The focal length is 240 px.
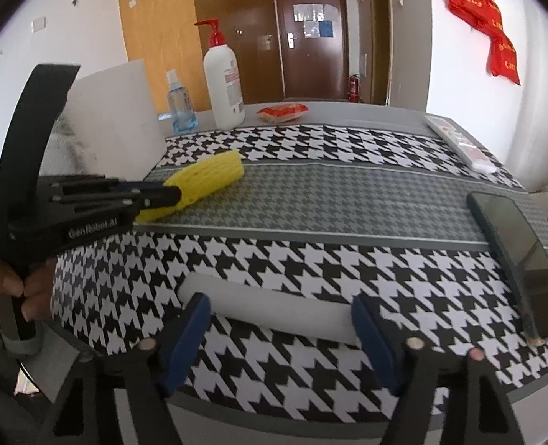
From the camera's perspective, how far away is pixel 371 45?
1.916 m

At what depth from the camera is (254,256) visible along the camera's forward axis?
0.161 metres

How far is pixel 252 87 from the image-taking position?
6.576ft

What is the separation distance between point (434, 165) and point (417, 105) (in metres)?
1.230

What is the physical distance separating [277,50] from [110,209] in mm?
3712

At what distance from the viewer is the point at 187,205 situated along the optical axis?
0.206 m

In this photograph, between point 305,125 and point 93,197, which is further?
point 305,125

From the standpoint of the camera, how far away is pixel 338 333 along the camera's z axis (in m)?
0.106

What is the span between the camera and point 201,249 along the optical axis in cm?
17.2

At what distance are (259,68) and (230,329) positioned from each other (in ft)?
8.596

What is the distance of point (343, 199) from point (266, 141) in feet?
0.525

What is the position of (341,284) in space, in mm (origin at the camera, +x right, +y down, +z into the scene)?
(42, 38, 137)

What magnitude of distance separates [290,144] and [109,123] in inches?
8.79

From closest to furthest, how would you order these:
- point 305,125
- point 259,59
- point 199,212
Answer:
point 199,212, point 305,125, point 259,59

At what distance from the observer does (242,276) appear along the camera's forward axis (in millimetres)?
150

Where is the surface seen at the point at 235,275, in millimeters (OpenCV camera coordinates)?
(-26, 35, 151)

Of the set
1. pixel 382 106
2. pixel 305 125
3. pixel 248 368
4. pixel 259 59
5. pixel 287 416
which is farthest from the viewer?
pixel 259 59

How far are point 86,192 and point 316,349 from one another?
0.204 meters

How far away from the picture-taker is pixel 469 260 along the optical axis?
0.132 m

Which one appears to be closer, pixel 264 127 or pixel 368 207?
pixel 368 207

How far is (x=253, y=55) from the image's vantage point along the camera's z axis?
1.898 m

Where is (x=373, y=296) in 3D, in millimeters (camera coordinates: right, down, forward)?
(60, 44, 127)

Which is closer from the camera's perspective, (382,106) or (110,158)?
(110,158)
